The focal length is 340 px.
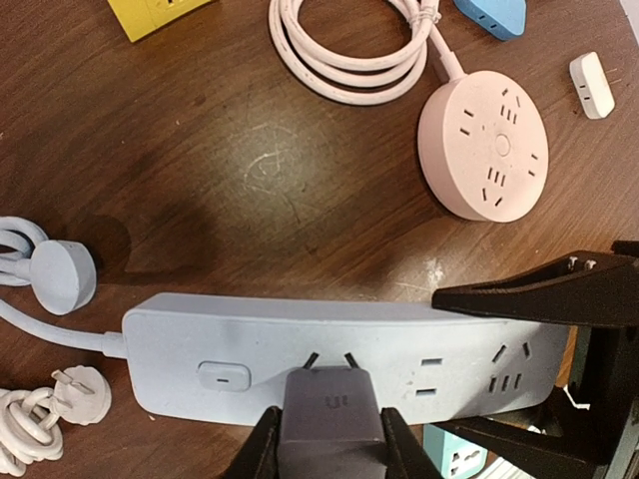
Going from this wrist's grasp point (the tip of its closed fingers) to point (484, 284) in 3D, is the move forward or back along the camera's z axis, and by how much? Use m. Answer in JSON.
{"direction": "forward", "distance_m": 0.035}

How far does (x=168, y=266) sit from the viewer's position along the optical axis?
0.17 metres

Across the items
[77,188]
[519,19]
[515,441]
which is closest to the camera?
[515,441]

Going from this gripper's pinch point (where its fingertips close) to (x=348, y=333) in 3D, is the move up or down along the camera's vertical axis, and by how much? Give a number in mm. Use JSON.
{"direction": "up", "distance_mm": 26}

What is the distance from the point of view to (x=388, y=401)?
4.34 inches

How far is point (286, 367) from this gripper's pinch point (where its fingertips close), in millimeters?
24

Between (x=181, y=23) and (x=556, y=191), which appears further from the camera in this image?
(x=556, y=191)

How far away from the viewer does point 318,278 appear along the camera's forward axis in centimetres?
19.7

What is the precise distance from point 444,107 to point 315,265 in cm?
12.1

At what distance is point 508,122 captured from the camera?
0.19m

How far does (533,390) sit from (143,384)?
0.15m

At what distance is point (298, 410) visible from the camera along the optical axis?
0.08 metres

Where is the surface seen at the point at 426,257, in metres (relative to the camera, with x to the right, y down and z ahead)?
(0.066, 0.005, 0.218)

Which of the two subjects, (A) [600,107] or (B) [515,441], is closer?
(B) [515,441]

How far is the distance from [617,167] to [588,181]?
0.268ft

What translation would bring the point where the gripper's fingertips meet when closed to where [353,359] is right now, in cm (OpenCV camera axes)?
(0.7, -1.7, 1.3)

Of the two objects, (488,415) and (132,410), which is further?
(132,410)

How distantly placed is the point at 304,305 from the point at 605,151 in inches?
14.81

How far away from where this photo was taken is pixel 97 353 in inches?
6.44

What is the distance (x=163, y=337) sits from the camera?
101 mm

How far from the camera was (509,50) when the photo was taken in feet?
0.71

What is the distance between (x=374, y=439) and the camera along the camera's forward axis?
72mm

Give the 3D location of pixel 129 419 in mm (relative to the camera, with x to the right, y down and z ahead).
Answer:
(-130, 111, 174)

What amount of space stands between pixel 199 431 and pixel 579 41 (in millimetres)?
502

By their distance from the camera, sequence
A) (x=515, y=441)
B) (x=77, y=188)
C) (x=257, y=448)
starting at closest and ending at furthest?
(x=257, y=448) → (x=515, y=441) → (x=77, y=188)

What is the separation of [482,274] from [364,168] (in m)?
0.12

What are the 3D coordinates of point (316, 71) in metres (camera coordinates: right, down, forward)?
(-0.007, -0.104, 0.178)
